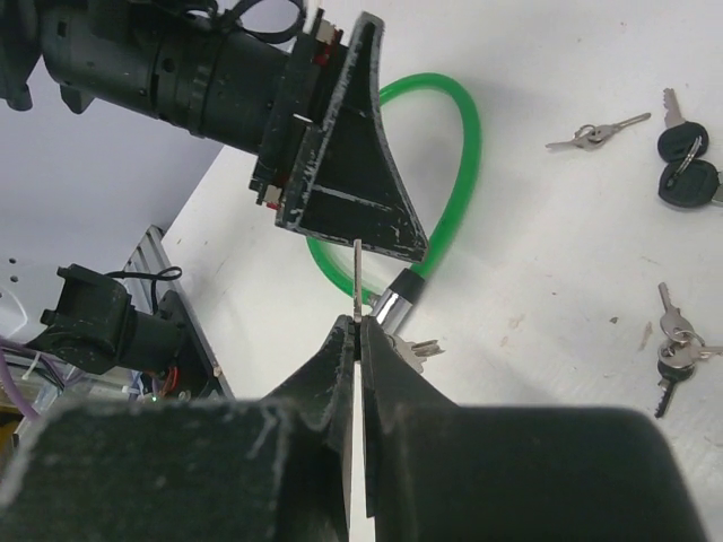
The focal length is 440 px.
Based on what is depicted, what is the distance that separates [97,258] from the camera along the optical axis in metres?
0.714

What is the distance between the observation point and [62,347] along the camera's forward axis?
1.315 ft

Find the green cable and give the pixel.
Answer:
(471, 148)

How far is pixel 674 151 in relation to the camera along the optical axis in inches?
9.28

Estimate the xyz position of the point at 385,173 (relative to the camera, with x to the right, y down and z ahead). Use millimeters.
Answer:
(11, -50, 220)

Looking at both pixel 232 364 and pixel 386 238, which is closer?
pixel 386 238

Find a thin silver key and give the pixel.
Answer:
(357,271)

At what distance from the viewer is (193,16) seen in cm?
20.8

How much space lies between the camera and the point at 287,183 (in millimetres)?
203

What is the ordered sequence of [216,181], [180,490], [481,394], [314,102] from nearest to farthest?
[180,490], [314,102], [481,394], [216,181]

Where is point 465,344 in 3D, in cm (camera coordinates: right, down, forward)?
(6.5, 4.5, 27.7)

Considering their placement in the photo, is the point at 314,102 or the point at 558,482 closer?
the point at 558,482

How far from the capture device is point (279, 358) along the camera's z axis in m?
0.387

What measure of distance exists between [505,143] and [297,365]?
0.784 ft

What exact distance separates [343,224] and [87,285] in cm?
32.4

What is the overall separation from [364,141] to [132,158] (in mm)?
597

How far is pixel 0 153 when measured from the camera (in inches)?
23.10

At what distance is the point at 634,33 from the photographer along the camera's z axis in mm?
285

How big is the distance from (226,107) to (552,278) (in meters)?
0.201
